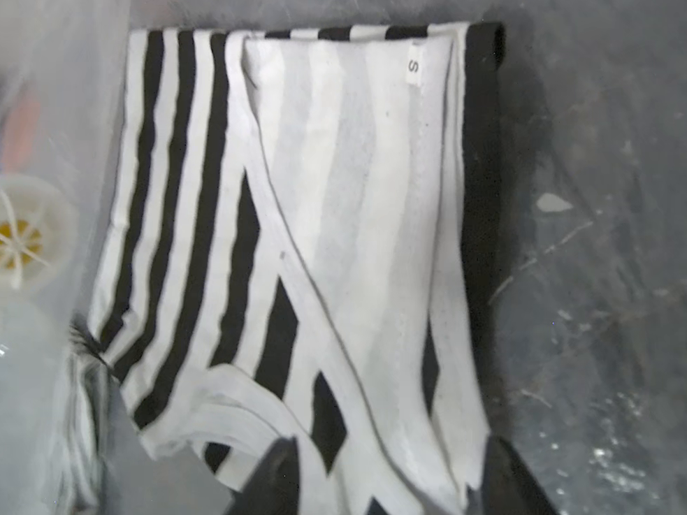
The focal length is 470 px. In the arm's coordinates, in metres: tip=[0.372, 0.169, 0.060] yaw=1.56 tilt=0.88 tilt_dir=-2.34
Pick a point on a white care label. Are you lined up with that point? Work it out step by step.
White care label: pixel (414, 49)
Where the gripper would land, going straight down: (516, 402)
Offset right in the picture ≈ -0.024 m
Offset up in the picture ≈ 0.095 m
Picture right, in the arm's axes = (cos(yaw), sin(yaw)) = (cos(1.56), sin(1.56)) = (0.011, 1.000)
Picture up, in the arm's axes = (-sin(yaw), cos(yaw)) = (-1.000, 0.011)
Move = offset right * picture right + offset up * picture up = -0.024 * (0.011, 1.000) + 0.095 * (-1.000, 0.011) = (-0.095, -0.023) m
New position = tip + move = (0.372, 0.169) + (-0.095, -0.023) = (0.277, 0.146) m
Length of the move = sqrt((-0.095)^2 + (-0.023)^2) = 0.098 m
Lined up (within 0.02 m)? 0.098 >= 0.02, so no
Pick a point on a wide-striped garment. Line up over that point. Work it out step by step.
Wide-striped garment: pixel (307, 165)
Where the gripper would land, going straight down: (516, 402)
Offset right in the picture ≈ -0.074 m
Offset up in the picture ≈ 0.066 m
Picture right, in the arm's axes = (cos(yaw), sin(yaw)) = (cos(1.56), sin(1.56)) = (0.011, 1.000)
Picture up, in the arm's axes = (-sin(yaw), cos(yaw)) = (-1.000, 0.011)
Move = offset right * picture right + offset up * picture up = -0.074 * (0.011, 1.000) + 0.066 * (-1.000, 0.011) = (-0.067, -0.073) m
New position = tip + move = (0.372, 0.169) + (-0.067, -0.073) = (0.305, 0.096) m
Length of the move = sqrt((-0.067)^2 + (-0.073)^2) = 0.099 m
Lined up before moving (within 0.02 m)? 0.099 >= 0.02, so no
